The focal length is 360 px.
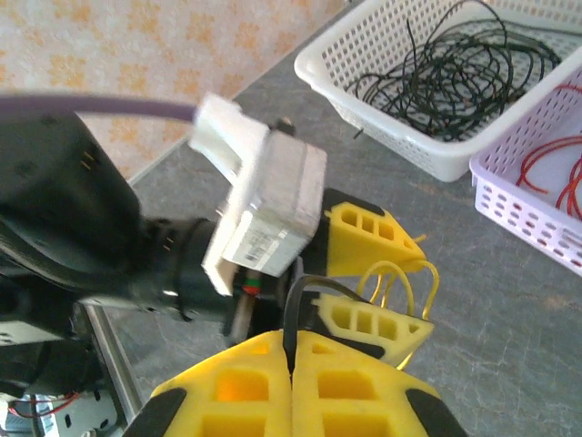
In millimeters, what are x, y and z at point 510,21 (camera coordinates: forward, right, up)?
(500, 307, 276)

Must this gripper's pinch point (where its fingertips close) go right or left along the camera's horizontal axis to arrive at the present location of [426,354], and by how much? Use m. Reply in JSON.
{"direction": "right", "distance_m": 0.121}

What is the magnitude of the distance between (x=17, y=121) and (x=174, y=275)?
0.309 feet

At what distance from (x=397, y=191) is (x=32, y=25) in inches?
20.83

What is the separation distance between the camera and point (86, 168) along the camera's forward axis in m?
0.14

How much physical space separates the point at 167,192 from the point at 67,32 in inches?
10.33

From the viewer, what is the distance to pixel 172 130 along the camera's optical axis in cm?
67.8

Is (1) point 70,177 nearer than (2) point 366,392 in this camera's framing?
No

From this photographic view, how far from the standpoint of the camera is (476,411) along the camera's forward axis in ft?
0.95

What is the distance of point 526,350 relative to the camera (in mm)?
301

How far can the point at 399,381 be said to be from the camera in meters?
0.07

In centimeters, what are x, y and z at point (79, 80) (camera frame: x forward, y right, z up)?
(54.1, -33.1, 20.7)

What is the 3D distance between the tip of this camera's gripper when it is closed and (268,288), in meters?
0.07

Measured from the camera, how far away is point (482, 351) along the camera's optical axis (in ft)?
1.02

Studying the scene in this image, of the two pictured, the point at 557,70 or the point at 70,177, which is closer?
the point at 70,177

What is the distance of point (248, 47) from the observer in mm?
680

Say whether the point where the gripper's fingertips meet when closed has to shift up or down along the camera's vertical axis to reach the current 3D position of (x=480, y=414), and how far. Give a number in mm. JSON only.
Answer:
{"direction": "down", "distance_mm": 128}

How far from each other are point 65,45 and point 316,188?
560 mm

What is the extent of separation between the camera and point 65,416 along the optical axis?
400 mm

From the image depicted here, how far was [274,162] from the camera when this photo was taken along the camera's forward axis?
126mm

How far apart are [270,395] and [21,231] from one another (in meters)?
0.13

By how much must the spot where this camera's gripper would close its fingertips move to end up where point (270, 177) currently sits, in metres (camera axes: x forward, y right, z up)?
(0.029, -0.009, 0.048)

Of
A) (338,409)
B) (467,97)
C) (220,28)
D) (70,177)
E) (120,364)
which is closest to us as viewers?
(338,409)

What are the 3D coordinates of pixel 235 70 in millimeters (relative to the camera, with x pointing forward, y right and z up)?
(689, -116, 282)

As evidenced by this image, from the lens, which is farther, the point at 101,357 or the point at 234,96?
the point at 234,96

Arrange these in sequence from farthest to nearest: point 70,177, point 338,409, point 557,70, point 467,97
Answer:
point 467,97 > point 557,70 > point 70,177 > point 338,409

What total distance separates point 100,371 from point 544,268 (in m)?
0.49
